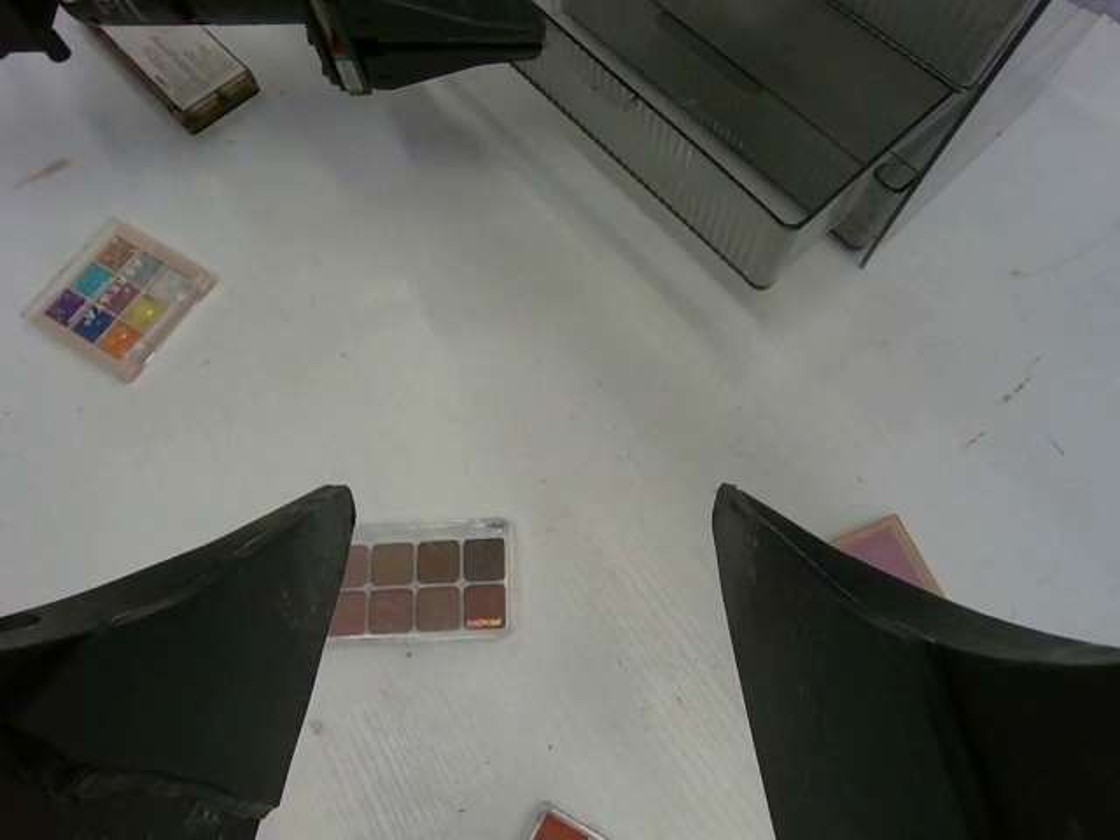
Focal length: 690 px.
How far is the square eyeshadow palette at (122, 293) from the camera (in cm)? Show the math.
Real span ≈ 7.2 cm
Endpoints: (75, 349), (164, 245)
Span in pixels = √((164 − 75)² + (349 − 245)²) = 137 px
Depth = focal length × real span / span in pixels = 690 × 7.2 / 137 = 36.3 cm
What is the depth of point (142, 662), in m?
0.077
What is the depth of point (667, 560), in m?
0.313
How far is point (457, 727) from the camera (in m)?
0.291
